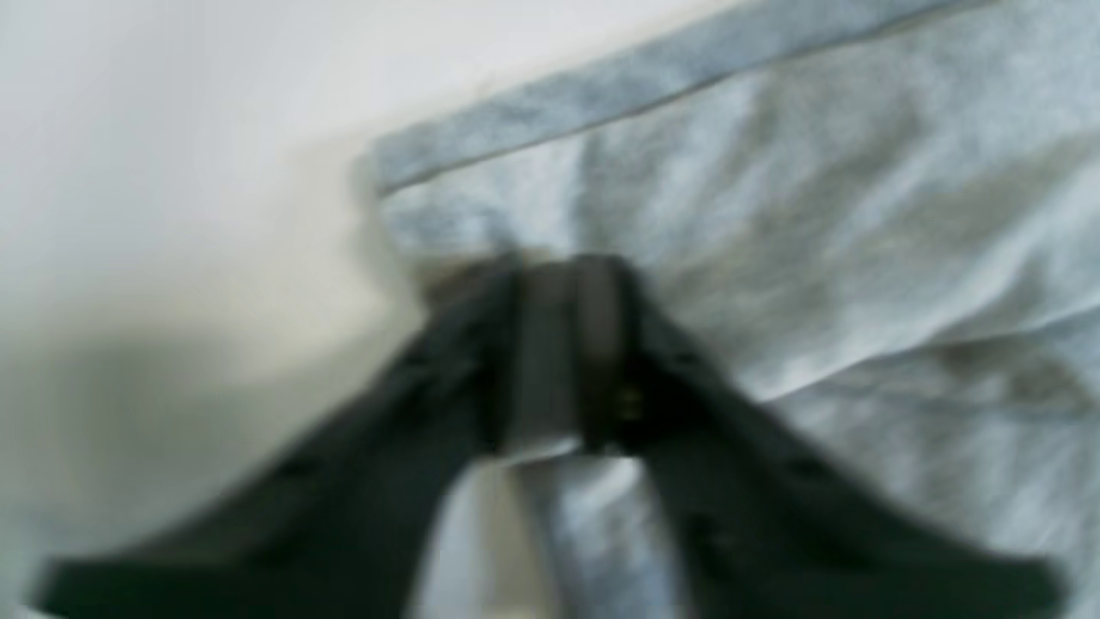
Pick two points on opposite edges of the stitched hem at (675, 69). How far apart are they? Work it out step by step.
Physical size ~ 1.5 cm
Opposite edges: (665, 35), (683, 93)
Apparent size = sqrt((683 - 665)**2 + (93 - 35)**2) = 61 px
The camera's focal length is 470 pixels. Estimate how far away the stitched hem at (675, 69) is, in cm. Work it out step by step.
Distance from the camera = focal length * physical size / apparent size = 470 * 1.5 / 61 = 11.6 cm
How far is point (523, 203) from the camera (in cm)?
12.1
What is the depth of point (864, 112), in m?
0.119
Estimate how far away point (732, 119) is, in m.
0.122
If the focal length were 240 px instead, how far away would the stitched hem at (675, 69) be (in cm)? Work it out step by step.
Distance from the camera = focal length * physical size / apparent size = 240 * 1.5 / 61 = 5.9 cm
